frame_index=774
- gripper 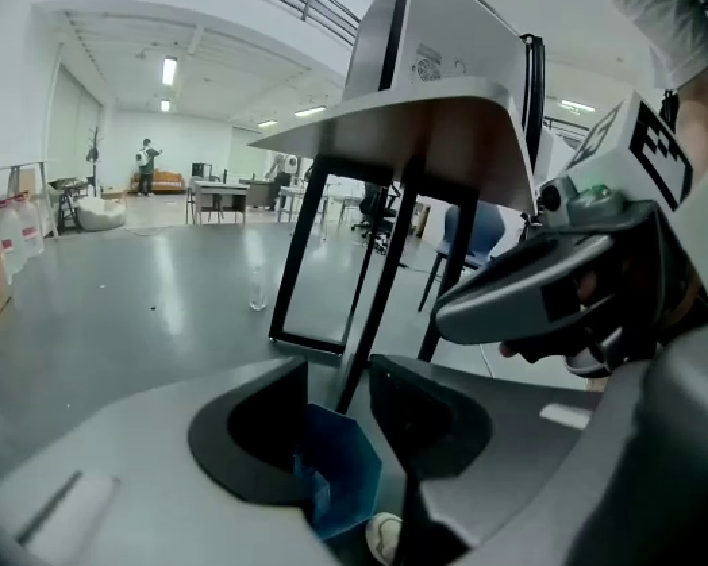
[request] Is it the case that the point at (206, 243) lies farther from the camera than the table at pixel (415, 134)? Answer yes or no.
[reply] yes
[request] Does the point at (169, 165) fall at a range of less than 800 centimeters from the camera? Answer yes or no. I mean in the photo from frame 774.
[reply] yes
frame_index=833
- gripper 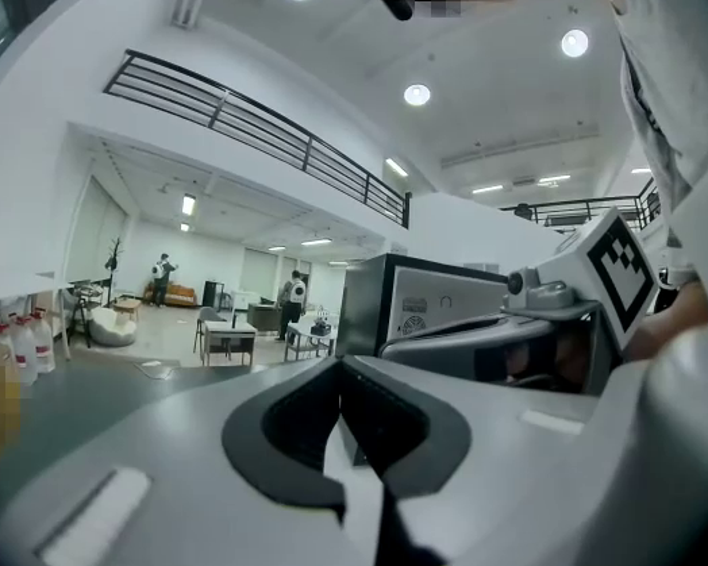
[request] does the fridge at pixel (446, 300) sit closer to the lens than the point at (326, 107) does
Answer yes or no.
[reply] yes
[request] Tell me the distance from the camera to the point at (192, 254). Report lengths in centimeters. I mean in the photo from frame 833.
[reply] 525
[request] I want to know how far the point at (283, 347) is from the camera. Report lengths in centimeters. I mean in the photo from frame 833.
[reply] 407
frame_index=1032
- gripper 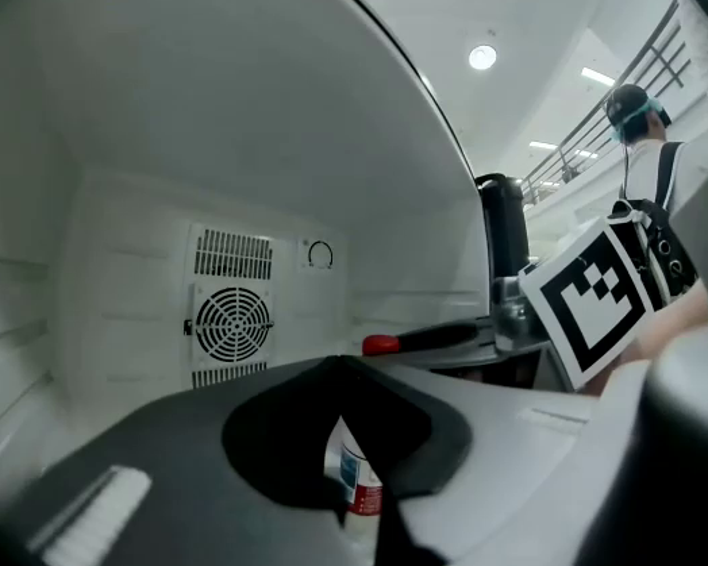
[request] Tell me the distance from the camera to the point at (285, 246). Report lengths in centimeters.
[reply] 25
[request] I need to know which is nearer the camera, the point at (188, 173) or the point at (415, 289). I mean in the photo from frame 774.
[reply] point at (415, 289)
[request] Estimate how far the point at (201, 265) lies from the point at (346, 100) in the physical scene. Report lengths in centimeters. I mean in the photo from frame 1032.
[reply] 19
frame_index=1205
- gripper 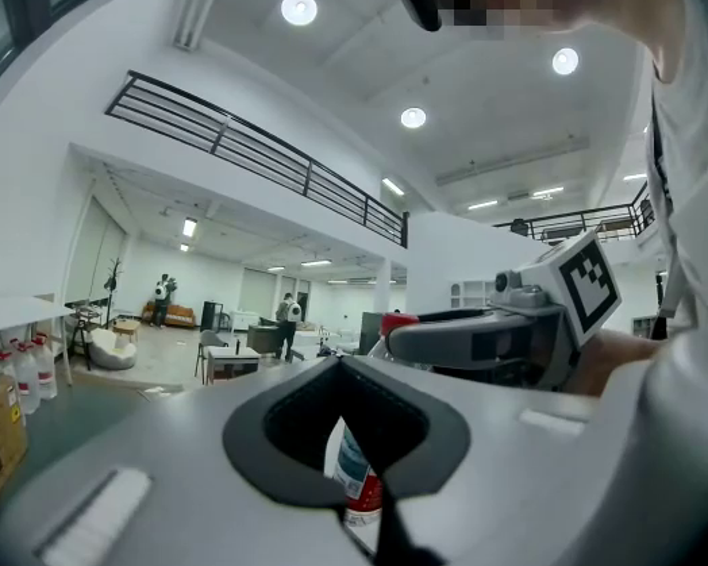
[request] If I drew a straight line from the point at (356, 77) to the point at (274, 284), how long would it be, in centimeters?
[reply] 646
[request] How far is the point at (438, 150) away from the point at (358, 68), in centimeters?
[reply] 322
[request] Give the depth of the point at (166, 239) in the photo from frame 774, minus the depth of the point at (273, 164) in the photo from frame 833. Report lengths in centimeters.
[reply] -92
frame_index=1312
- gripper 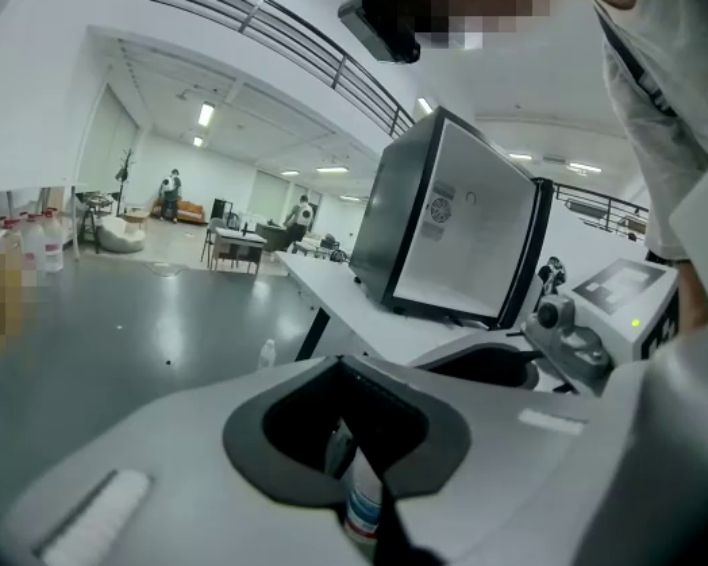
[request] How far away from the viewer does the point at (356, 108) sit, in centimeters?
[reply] 249
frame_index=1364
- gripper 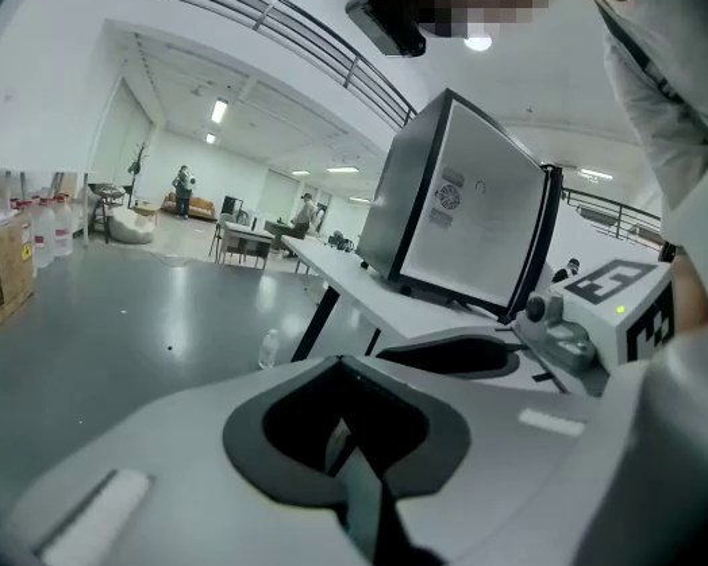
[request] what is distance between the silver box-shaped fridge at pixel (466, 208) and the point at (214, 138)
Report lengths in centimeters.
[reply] 645
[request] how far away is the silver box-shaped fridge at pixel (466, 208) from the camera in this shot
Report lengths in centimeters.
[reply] 64
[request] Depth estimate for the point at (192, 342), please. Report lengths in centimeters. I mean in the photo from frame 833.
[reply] 315
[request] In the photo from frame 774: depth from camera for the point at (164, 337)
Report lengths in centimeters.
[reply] 65
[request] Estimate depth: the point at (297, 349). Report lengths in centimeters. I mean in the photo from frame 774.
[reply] 84
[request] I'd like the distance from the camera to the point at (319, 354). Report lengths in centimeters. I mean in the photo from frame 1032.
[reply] 29
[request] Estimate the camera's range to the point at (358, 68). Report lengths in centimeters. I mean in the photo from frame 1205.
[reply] 289
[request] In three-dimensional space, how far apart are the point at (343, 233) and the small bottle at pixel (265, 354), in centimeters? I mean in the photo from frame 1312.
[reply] 738
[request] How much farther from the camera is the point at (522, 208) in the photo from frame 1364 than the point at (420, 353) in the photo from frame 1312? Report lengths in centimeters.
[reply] 18
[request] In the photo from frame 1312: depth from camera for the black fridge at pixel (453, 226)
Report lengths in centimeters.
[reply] 66
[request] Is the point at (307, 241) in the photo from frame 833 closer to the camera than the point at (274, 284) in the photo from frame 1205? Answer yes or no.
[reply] yes
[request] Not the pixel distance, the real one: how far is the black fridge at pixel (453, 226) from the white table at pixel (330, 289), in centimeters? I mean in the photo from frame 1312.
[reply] 49
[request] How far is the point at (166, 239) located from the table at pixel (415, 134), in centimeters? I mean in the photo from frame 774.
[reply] 222
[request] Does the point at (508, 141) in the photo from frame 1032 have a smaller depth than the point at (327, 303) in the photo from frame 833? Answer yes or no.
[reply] yes
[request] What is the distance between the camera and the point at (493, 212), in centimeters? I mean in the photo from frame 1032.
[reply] 21
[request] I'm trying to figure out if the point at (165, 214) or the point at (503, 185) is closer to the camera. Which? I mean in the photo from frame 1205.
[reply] point at (165, 214)
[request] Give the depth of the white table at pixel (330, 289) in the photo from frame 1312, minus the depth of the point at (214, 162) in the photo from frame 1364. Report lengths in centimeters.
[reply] -422
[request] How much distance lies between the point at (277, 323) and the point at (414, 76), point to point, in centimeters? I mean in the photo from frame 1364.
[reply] 531
